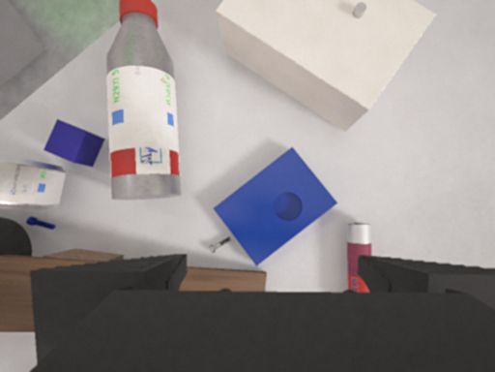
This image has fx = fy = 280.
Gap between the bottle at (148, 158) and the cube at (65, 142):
0.021 m
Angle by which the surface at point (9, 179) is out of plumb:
36°
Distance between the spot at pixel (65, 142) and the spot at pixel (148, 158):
0.082 m
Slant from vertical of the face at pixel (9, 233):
9°
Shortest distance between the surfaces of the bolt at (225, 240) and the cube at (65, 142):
0.126 m
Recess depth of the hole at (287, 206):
0.006 m
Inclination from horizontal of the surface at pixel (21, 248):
80°
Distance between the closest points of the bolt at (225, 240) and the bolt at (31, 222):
0.138 m
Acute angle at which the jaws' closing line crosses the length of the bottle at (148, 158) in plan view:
85°
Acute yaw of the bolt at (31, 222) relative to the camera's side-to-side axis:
15°
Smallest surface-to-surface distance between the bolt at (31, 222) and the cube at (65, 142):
0.058 m
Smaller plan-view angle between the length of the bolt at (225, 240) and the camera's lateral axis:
30°
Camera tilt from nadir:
5°
